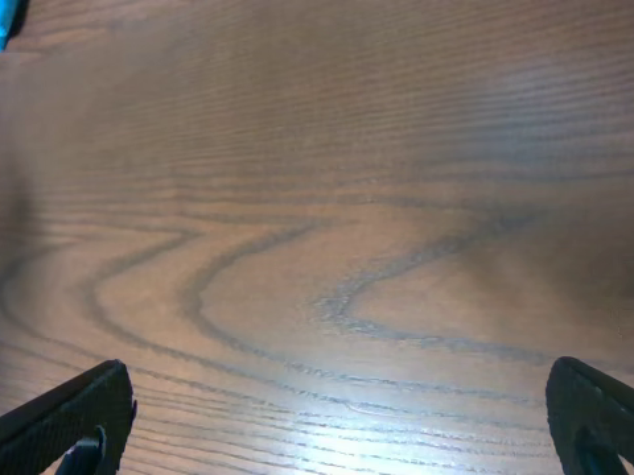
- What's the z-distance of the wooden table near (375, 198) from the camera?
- Around 0.223 m.
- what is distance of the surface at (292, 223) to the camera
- Around 0.242 m.
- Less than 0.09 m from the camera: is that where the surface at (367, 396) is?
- No.
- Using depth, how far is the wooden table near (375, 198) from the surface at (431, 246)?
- Around 0.039 m.
